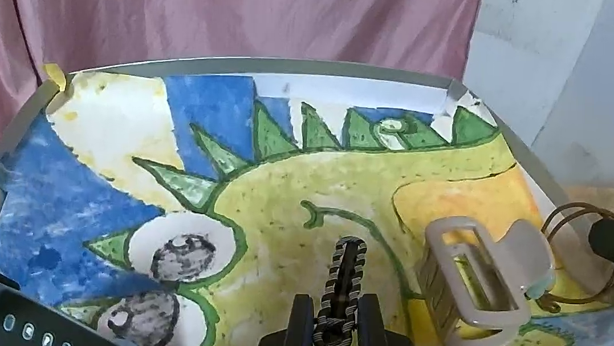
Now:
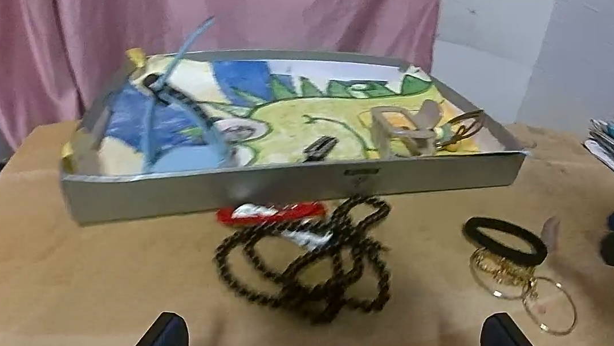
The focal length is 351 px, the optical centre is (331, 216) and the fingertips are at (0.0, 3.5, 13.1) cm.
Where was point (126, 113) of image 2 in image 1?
[23, 197]
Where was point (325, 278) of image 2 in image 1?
out of view
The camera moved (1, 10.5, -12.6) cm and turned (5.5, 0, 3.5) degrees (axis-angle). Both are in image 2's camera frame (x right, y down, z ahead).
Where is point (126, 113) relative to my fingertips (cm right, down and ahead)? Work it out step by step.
Match in image 1: (23, 197)
Lens distortion: too large to triangulate
Depth by eye ≈ 26.6 cm
Right of the camera ≈ -18.3 cm
Down from the camera ≈ -9.2 cm
Offset = (right, down, depth) - fingertips = (-18.3, -9.2, 26.6) - (0.0, 3.5, 13.1) = (-18.3, -12.7, 13.5) cm
Between the fingers? no
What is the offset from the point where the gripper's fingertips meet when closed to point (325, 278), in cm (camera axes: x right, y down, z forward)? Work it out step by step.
Match in image 1: out of view, so can't triangulate
Depth by eye ≈ 17.9 cm
Right of the camera = (x - centre x) · depth / focal length = (325 - 331) · 17.9 / 351 = -0.3 cm
Down from the camera = (y - centre y) · depth / focal length = (278 - 216) · 17.9 / 351 = 3.2 cm
Offset = (right, down, depth) - fingertips = (-0.3, 3.2, 17.9) - (0.0, 3.5, 13.1) = (-0.3, -0.3, 4.8) cm
Between the fingers? no
